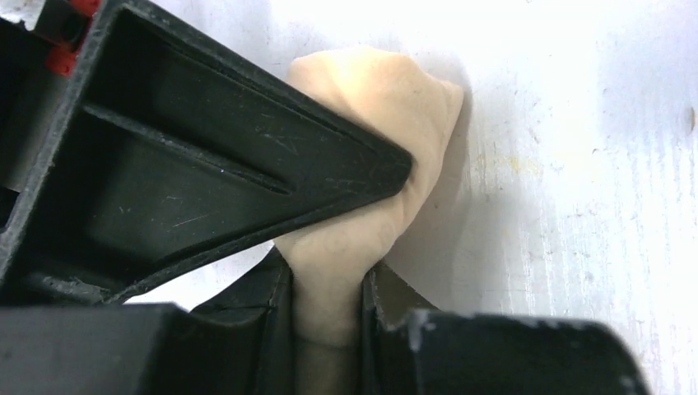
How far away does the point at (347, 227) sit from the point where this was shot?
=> 0.099 metres
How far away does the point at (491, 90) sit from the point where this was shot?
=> 0.121 metres
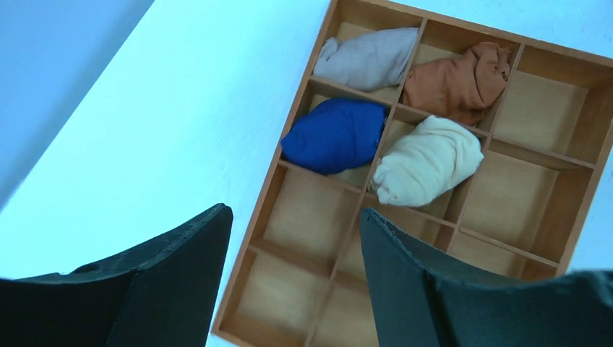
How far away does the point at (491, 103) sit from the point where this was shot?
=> 0.273 metres
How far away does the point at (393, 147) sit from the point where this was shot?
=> 0.295 metres
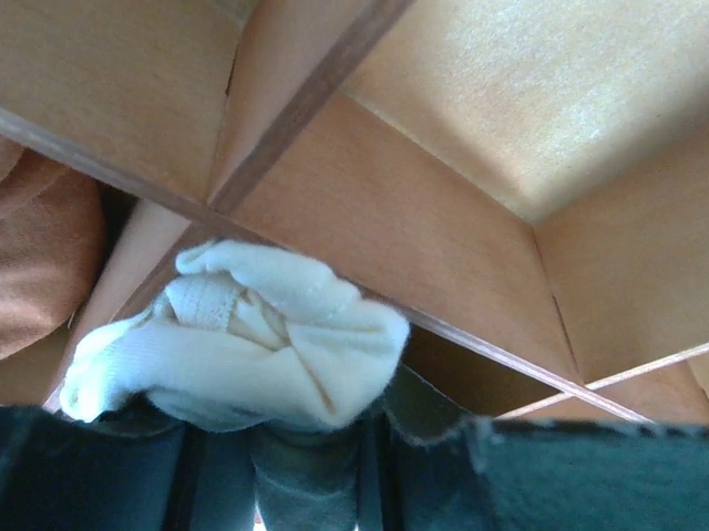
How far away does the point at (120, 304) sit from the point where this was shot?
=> 0.081 metres
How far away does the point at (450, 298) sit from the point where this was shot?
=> 0.090 metres
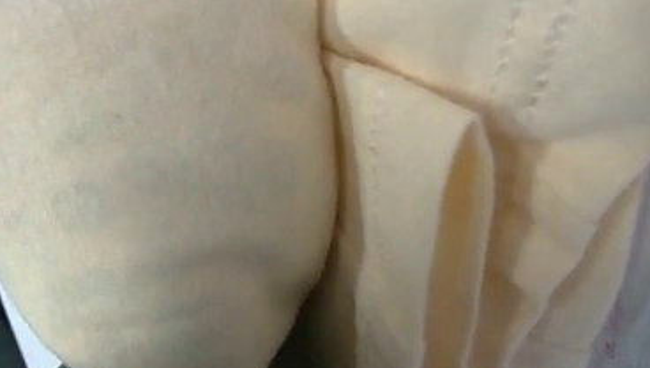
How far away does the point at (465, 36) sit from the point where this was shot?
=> 0.079 metres
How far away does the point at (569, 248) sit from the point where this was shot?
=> 0.089 metres
